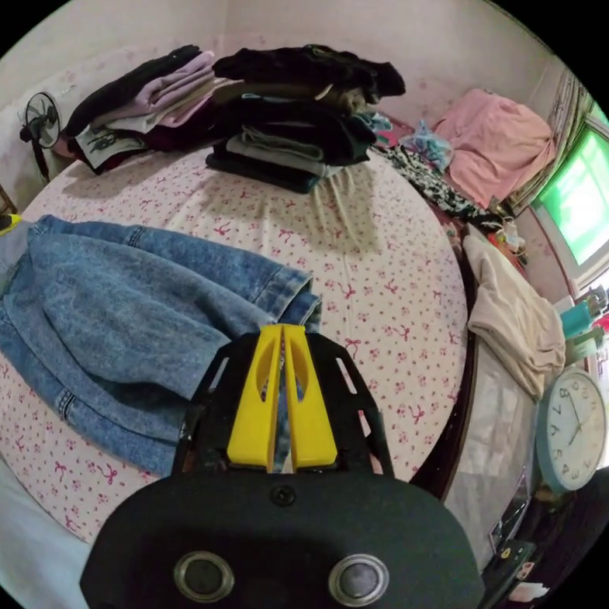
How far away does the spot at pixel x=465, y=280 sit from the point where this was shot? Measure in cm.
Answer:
Estimated at 55.3cm.
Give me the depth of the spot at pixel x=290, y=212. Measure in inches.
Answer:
It's roughly 18.8in from the lens.
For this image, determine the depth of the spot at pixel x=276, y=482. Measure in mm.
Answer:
Around 43mm.
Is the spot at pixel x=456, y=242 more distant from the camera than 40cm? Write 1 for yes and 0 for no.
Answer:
1
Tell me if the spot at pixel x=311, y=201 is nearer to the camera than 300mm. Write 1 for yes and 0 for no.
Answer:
0
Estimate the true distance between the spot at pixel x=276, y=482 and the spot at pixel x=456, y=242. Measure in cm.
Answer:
It's about 104.5cm.
